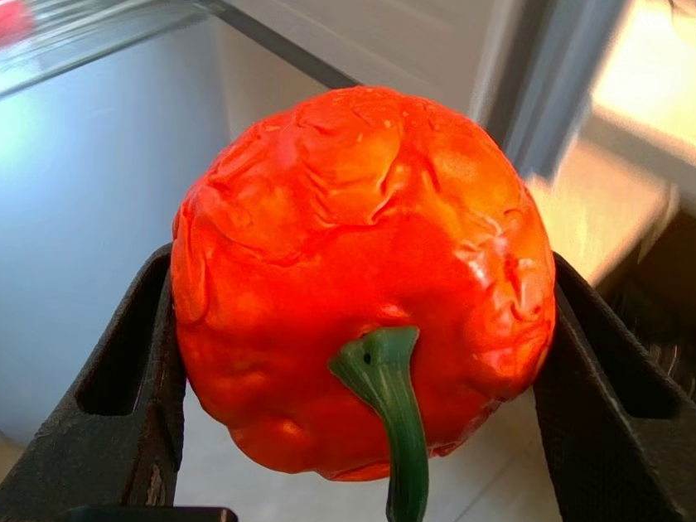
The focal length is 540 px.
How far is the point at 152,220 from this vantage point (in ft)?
3.042

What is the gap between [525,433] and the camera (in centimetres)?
115.2

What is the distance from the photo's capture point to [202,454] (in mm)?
1080

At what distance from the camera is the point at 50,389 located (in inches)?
38.41

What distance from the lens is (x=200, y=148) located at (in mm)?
919

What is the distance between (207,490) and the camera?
1.044 metres
